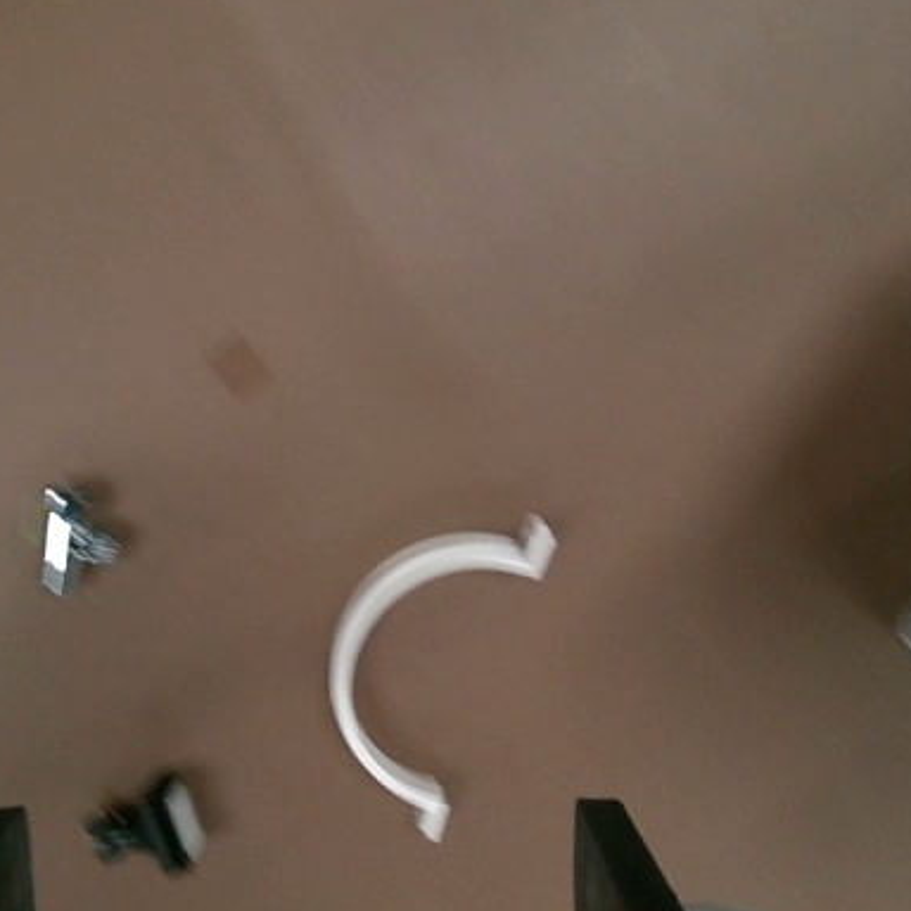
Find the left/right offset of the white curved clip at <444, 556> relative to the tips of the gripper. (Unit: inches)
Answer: right by 2.1in
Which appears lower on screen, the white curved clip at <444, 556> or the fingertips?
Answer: the fingertips
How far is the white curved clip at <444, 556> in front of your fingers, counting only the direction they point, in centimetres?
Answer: 35.8cm
